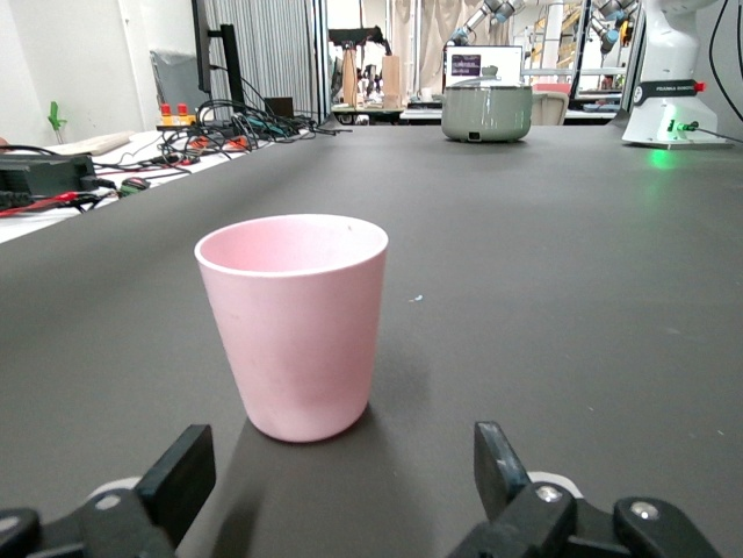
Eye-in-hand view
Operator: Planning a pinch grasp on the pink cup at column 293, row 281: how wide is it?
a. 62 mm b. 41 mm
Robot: a.
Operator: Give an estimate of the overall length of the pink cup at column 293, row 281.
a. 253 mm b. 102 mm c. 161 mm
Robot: b.
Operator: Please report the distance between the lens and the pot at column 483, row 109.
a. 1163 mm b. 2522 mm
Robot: a.
